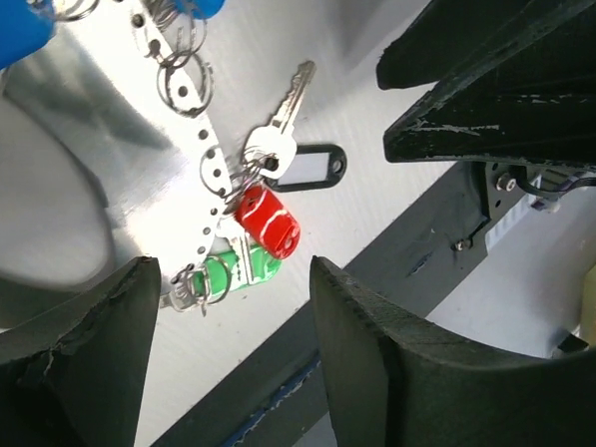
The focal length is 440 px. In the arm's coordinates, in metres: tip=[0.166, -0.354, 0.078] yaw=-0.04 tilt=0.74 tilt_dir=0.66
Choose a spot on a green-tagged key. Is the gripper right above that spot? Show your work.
Green-tagged key: pixel (265, 262)
Where the gripper would land: (172, 218)
Error right in the picture: about 0.049 m
Error up in the picture: about -0.037 m
Picture right, in the arm's axes = (cos(yaw), sin(yaw)) = (cos(-0.04), sin(-0.04)) = (0.999, -0.040)
Picture up, in the arm's axes = (-sin(yaw), cos(yaw)) = (0.040, 0.999)
Move = error right * picture right + error up * picture up = 0.049 * (0.999, -0.040) + (-0.037) * (0.040, 0.999) = (0.047, -0.039) m
Target = tip + move = (0.166, -0.354) + (0.047, -0.039) = (0.213, -0.393) m
Distance to move = sqrt(0.047^2 + (-0.039)^2) = 0.061 m
Lined up (within 0.02 m)? 0.061 >= 0.02, so no
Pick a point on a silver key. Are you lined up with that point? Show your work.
Silver key: pixel (271, 142)
Where the gripper would land: (172, 218)
Error right in the picture: about 0.049 m
Error up in the picture: about 0.026 m
Picture right, in the arm's axes = (cos(yaw), sin(yaw)) = (cos(-0.04), sin(-0.04)) = (0.999, -0.040)
Picture up, in the arm's axes = (-sin(yaw), cos(yaw)) = (0.040, 0.999)
Move = error right * picture right + error up * picture up = 0.049 * (0.999, -0.040) + 0.026 * (0.040, 0.999) = (0.050, 0.024) m
Target = tip + move = (0.166, -0.354) + (0.050, 0.024) = (0.216, -0.330) m
Distance to move = sqrt(0.050^2 + 0.024^2) = 0.055 m
Lined up (within 0.02 m)? 0.055 >= 0.02, so no
